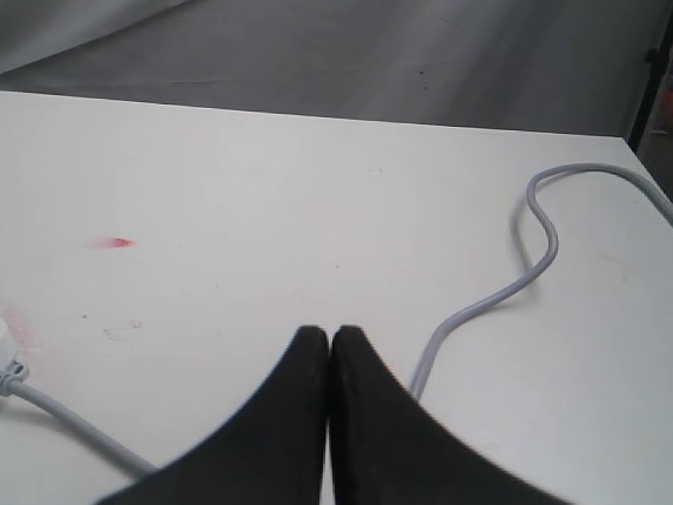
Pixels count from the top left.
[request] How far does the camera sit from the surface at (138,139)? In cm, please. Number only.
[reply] 63.1
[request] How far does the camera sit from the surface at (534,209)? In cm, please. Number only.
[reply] 51.9
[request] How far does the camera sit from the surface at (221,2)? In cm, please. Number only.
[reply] 114.3
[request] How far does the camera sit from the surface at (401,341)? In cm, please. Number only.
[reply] 38.5
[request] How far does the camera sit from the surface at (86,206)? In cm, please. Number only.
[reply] 50.4
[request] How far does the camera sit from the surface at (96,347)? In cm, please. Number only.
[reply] 36.3
